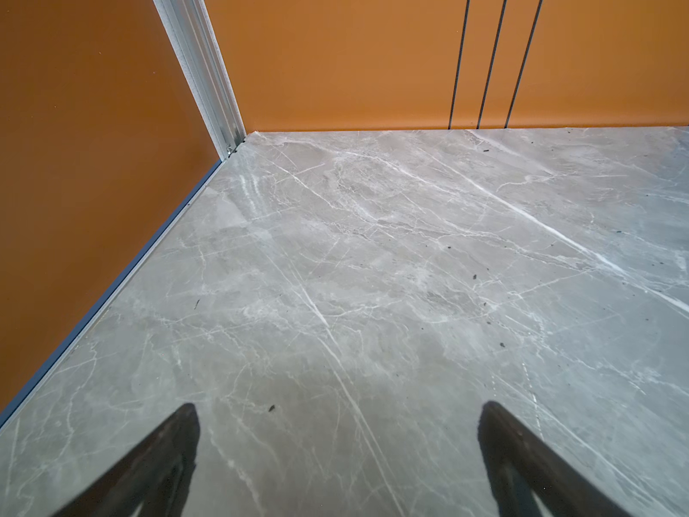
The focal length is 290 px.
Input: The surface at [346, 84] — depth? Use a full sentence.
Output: From the lens, the surface at [346, 84] is about 39.4 cm away.
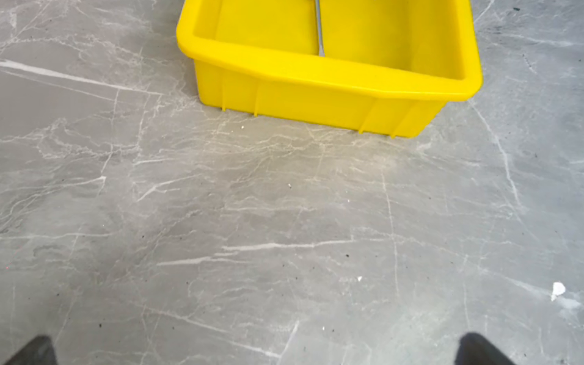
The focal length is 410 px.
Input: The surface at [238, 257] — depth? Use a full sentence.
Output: From the lens, the surface at [238, 257] is about 26.1 cm away.
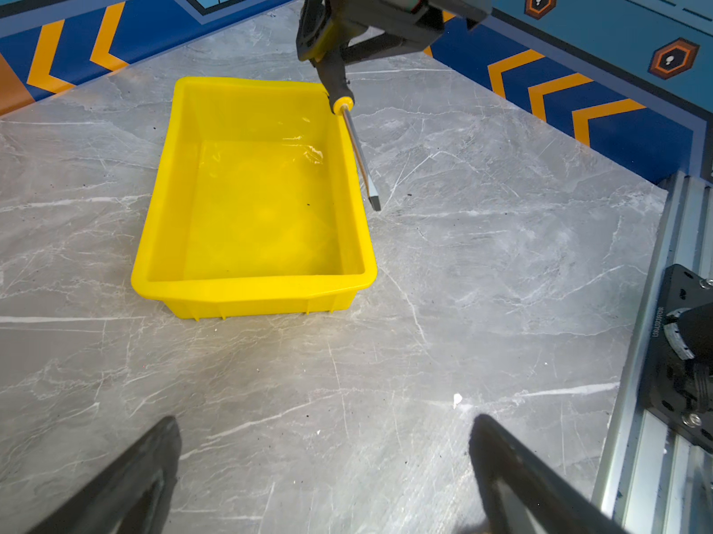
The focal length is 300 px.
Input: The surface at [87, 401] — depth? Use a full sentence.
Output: From the lens, the surface at [87, 401] is about 21.8 cm away.
